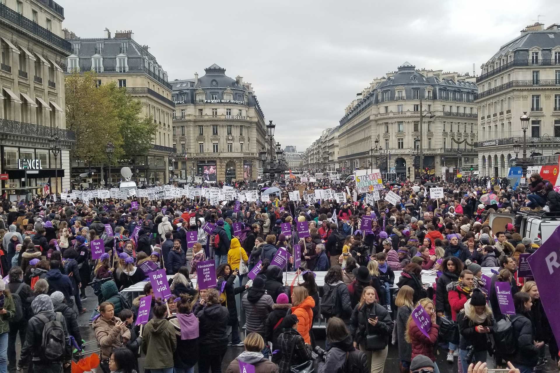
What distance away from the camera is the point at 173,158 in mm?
77750

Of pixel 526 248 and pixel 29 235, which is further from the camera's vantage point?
pixel 29 235

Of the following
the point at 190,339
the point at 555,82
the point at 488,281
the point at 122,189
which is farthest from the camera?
the point at 555,82

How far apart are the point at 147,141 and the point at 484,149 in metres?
40.1

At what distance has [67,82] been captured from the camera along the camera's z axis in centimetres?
4422

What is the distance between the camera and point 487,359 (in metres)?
8.23

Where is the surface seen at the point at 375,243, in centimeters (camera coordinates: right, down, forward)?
(270, 162, 1479)

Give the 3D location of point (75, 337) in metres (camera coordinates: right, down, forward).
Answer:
(-2.91, 2.16, 7.45)

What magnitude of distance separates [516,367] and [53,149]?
98.3ft

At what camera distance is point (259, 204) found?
79.0ft

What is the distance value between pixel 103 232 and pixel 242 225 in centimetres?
409

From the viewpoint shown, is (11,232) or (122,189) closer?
(11,232)

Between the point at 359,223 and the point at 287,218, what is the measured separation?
246 cm

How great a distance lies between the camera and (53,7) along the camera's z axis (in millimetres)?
36719

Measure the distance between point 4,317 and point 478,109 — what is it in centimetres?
6830

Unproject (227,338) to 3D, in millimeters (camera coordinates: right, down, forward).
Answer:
(-717, 2086, 7141)

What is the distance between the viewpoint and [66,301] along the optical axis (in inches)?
347

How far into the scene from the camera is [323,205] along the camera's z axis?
2072cm

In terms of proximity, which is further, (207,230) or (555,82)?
(555,82)

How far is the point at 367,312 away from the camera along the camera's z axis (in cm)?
660

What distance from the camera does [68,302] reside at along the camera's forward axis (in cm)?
898

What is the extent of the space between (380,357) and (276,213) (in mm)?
12287

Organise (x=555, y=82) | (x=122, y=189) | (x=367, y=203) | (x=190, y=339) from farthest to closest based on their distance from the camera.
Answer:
(x=555, y=82), (x=122, y=189), (x=367, y=203), (x=190, y=339)
